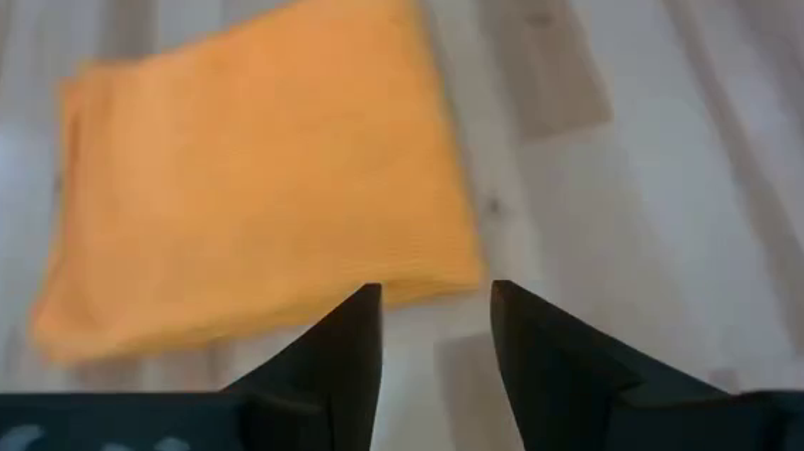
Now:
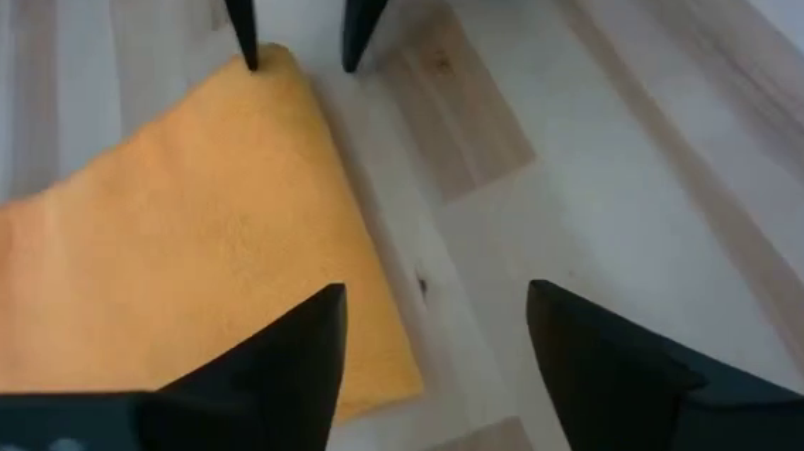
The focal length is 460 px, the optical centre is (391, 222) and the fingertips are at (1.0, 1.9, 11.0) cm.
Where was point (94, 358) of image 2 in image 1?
[189, 213]
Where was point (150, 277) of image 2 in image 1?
[248, 153]
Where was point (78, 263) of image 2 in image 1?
[178, 129]
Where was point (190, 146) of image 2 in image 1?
[299, 45]
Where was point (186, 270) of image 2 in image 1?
[283, 153]
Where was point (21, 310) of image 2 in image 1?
[122, 160]
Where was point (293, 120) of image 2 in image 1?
[405, 40]
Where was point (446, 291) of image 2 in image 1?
[513, 215]
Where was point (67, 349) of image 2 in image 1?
[164, 202]
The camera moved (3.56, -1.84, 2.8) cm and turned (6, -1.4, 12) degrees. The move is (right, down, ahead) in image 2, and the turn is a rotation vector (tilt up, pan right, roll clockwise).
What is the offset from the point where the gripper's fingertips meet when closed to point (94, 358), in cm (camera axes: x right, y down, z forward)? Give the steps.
Match in image 1: (189, 213)
Lens distortion: small
With the camera's turn undone = (189, 213) rotated by (-6, 1.4, -12) degrees = (208, 302)
Shift in x = 208 - 94 = 114 px
Pixels from centre = 208 - 391 = -183 px
Depth = (focal length × move right - pixels from centre × move ahead) / shift = (460 × 3.56 - (-183) × 2.8) / 114 = (1637.6 - (-512.4)) / 114 = 2150 / 114 = 18.9 cm
Right of the camera ≈ -12.4 cm
Down from the camera ≈ 5.7 cm
Offset = (right, down, depth) - fingertips = (-12.4, 5.7, 18.9) - (1.0, 1.9, 11.0) = (-13.4, 3.8, 7.9) cm
If I closed now, would that point be between the fingertips? no
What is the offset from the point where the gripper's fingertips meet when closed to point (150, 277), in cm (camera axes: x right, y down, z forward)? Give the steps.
Match in image 1: (248, 153)
Lens distortion: small
With the camera's turn undone = (248, 153) rotated by (-6, 1.4, -12) degrees = (255, 231)
Shift in x = 255 - 150 = 105 px
Pixels from centre = 255 - 391 = -136 px
Depth = (focal length × move right - pixels from centre × move ahead) / shift = (460 × 3.56 - (-136) × 2.8) / 105 = (1637.6 - (-380.8)) / 105 = 2018.4 / 105 = 19.2 cm
Right of the camera = (x - centre x) × depth / focal length = (150 - 391) × 19.2 / 460 = -10.1 cm
Down from the camera = (y - centre y) × depth / focal length = (277 - 222) × 19.2 / 460 = 2.3 cm
Offset = (right, down, depth) - fingertips = (-10.1, 2.3, 19.2) - (1.0, 1.9, 11.0) = (-11.1, 0.4, 8.2) cm
If I closed now, would that point be between the fingertips? no
